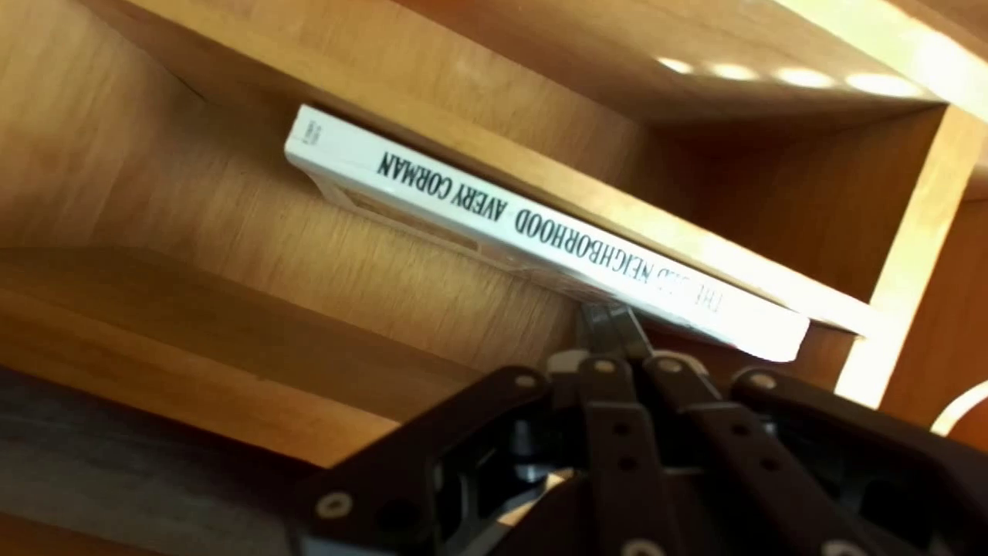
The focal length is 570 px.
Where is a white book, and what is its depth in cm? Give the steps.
Position in the image: (379, 178)
Edge pixels: (288, 140), (796, 354)
Apparent span = √((796 − 288)² + (354 − 140)²) = 551 px
True span ≈ 17.8 cm
Depth = focal length × true span / apparent span = 570 × 17.8 / 551 = 18.4 cm
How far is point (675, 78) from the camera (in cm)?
24.9
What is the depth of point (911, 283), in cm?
19.0
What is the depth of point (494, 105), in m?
0.301
